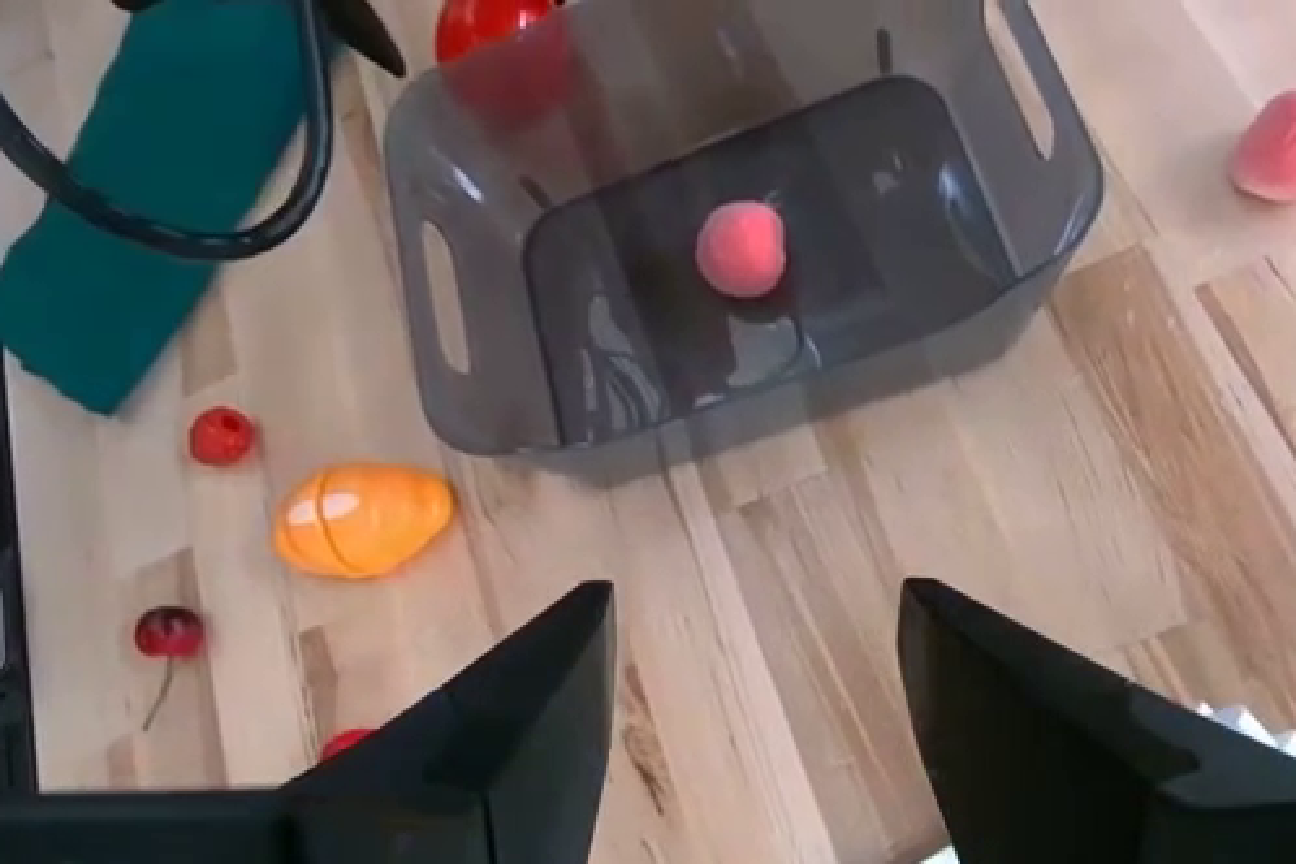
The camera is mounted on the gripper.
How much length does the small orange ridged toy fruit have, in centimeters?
It measures roughly 6.1 cm.
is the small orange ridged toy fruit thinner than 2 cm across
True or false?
false
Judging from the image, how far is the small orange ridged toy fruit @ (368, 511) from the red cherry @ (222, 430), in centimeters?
Best guess: 9.4 cm.
